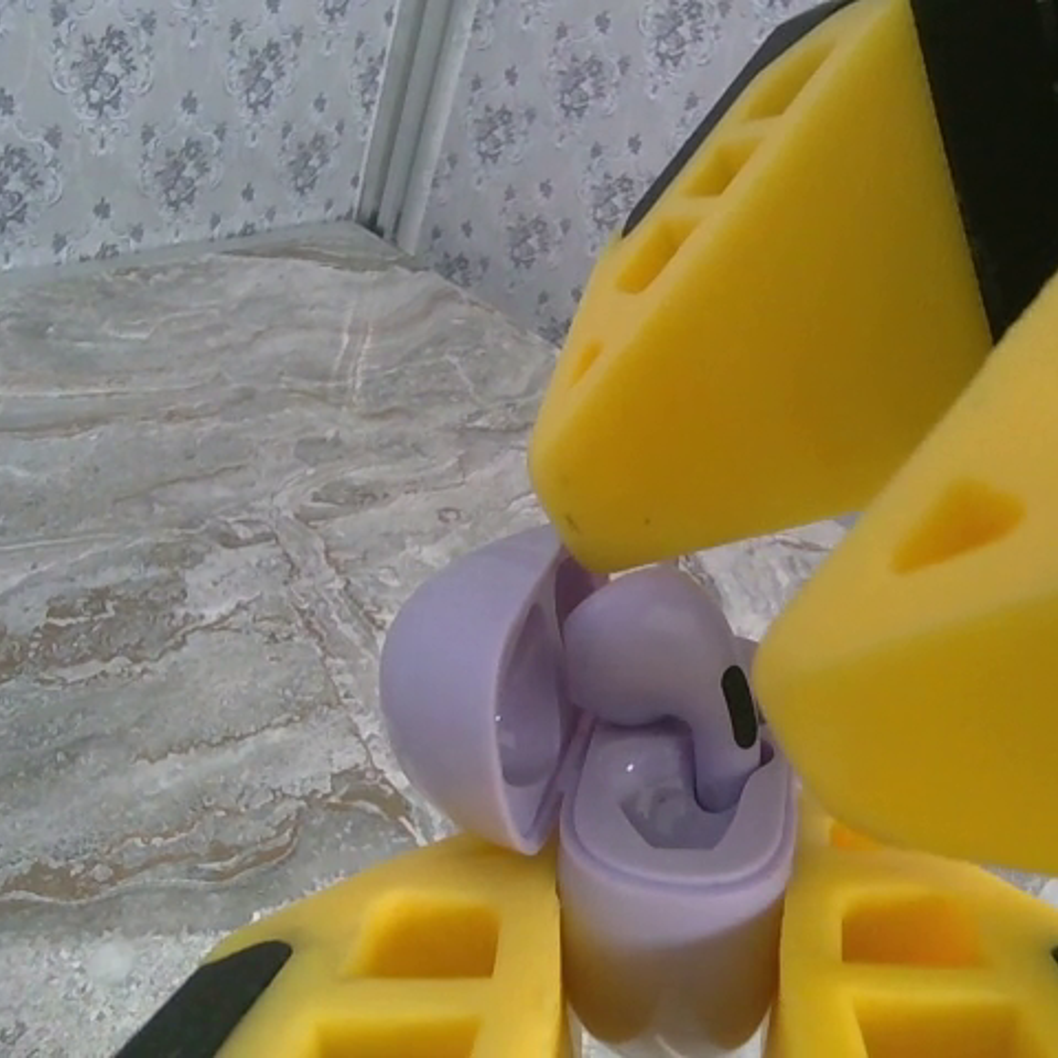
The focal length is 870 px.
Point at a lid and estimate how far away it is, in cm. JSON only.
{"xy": [483, 726], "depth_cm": 6.5}
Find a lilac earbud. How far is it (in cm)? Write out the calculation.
Position in the image: (651, 644)
Edges: (583, 601), (758, 743)
Size in the image = √((758 − 583)² + (743 − 601)²) = 225 px
Real size ≈ 2.1 cm
Depth = focal length × real size ÷ size in the image = 870 × 2.1 ÷ 225 = 8.1 cm
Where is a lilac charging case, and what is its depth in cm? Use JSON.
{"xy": [671, 882], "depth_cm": 6.6}
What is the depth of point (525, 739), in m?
0.074
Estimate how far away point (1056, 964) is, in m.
0.060
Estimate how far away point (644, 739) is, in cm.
8.1
